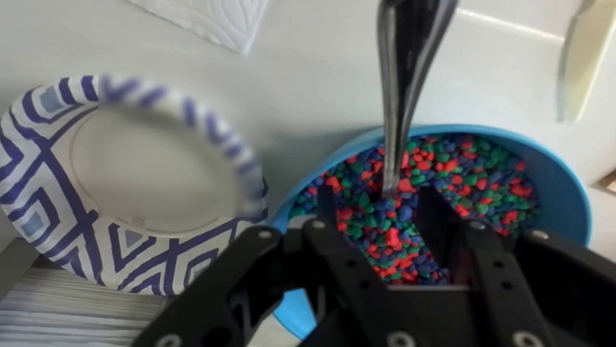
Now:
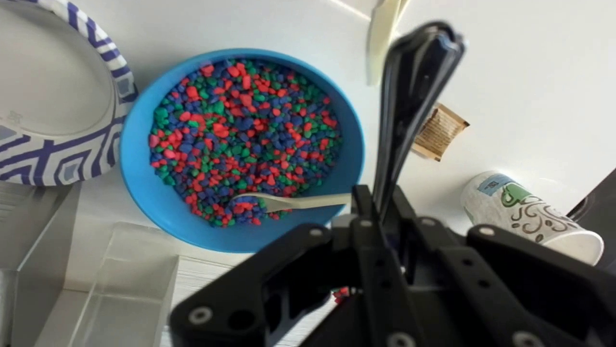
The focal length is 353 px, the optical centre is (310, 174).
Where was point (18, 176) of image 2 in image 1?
[149, 288]
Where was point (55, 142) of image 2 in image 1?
[180, 241]
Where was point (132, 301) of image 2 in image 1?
out of view
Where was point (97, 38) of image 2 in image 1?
[218, 134]
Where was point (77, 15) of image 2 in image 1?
[195, 112]
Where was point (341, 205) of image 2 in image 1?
hidden
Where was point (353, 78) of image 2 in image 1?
[536, 117]
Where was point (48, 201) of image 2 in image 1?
hidden
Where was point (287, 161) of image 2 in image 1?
hidden
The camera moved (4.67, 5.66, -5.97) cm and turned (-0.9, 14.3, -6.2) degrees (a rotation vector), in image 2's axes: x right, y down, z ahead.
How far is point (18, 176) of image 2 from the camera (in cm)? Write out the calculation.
Same point in image 1: (149, 288)
Lens distortion: small
Corrected for the turn = (149, 288) rotated by (0.9, -14.3, 6.2) degrees = (13, 275)
Disparity in y = 275 - 176 = 99 px
Pixels from centre = 275 - 174 = 101 px
Depth = (focal length * move down - pixels from centre * move ahead) / disparity = (353 * 5.66 - 101 * (-5.97)) / 99 = (1997.98 - (-602.97)) / 99 = 2600.95 / 99 = 26.3 cm
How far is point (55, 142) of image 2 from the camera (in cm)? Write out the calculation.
Same point in image 1: (180, 241)
Lens distortion: small
Corrected for the turn = (180, 241) rotated by (0.9, -14.3, 6.2) degrees = (60, 223)
Disparity in y = 223 - 142 = 81 px
Pixels from centre = 223 - 174 = 49 px
Depth = (focal length * move down - pixels from centre * move ahead) / disparity = (353 * 5.66 - 49 * (-5.97)) / 81 = (1997.98 - (-292.53)) / 81 = 2290.51 / 81 = 28.3 cm
